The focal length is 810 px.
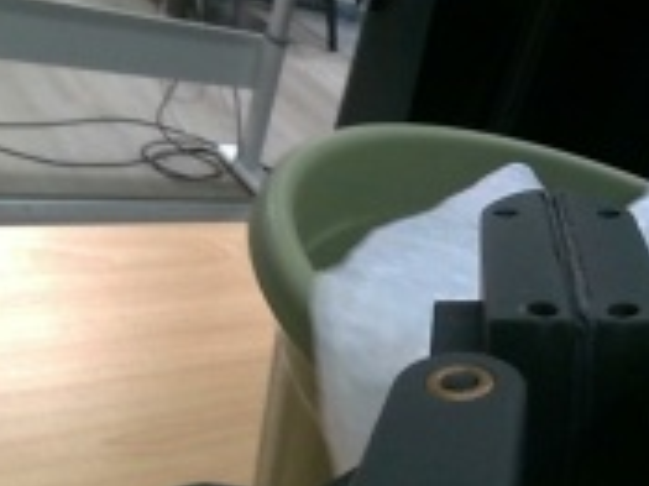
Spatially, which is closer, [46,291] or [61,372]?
[61,372]

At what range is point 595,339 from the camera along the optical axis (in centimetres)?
8.2

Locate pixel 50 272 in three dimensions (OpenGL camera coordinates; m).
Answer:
(-0.157, -0.019, -0.521)

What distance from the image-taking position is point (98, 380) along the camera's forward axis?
0.440 meters

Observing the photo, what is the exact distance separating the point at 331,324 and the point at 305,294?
0.057 ft

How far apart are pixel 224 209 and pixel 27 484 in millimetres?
1755

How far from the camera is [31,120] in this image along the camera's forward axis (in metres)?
2.285

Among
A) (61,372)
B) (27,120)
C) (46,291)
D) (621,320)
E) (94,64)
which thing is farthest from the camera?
(27,120)

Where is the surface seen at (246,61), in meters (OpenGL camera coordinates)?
(-0.181, 0.455, -2.139)

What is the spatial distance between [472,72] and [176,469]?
5.204 ft

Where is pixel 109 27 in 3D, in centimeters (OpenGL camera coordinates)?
(-45.8, 47.4, -195.1)

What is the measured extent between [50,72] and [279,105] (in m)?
0.714

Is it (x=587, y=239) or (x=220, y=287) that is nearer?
(x=587, y=239)

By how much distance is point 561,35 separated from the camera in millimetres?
1587

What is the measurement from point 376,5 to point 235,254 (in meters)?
1.645

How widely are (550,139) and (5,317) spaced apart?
1.415 metres

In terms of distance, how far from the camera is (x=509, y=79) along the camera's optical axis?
1692 millimetres

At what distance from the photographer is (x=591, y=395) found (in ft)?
0.273

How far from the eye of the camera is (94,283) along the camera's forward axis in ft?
1.708

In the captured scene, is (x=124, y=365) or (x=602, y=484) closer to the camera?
(x=602, y=484)

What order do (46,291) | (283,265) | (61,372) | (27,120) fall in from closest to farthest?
1. (283,265)
2. (61,372)
3. (46,291)
4. (27,120)

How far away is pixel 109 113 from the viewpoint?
2.471m

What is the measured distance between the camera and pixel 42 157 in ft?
6.929
